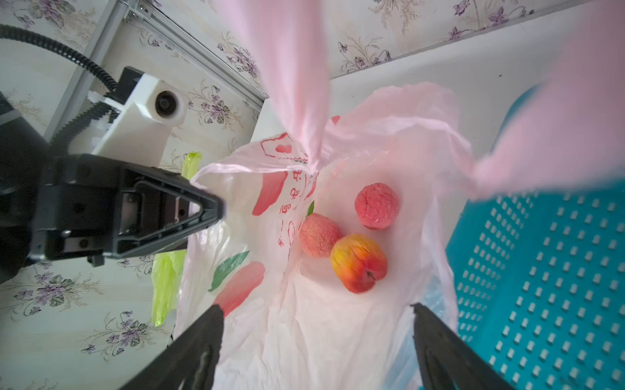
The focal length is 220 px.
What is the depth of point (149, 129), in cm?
17.9
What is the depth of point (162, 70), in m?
0.591
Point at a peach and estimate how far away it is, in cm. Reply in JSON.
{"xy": [359, 260], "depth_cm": 26.8}
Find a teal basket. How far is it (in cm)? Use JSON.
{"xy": [537, 249], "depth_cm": 21.8}
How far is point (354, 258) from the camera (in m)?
0.269
